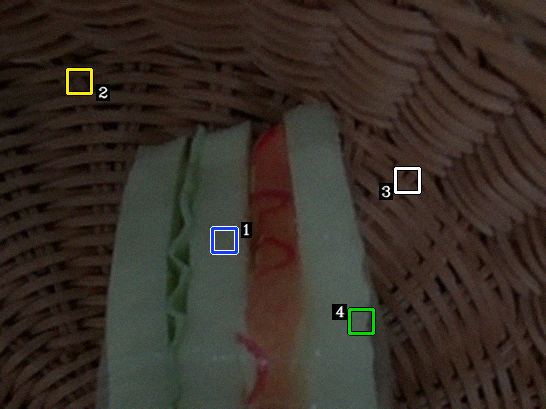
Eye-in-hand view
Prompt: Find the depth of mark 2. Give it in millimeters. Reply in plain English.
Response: In this image, the depth of mark 2 is roughly 197 mm.

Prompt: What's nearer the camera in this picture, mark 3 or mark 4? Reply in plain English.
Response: Measured from the camera, the closer of mark 3 and mark 4 is mark 4.

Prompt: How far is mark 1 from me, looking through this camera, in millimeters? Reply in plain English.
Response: The photo places mark 1 at a depth of 156 mm.

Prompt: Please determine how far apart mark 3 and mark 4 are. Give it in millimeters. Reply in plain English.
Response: The real-world distance between mark 3 and mark 4 is approximately 59 mm.

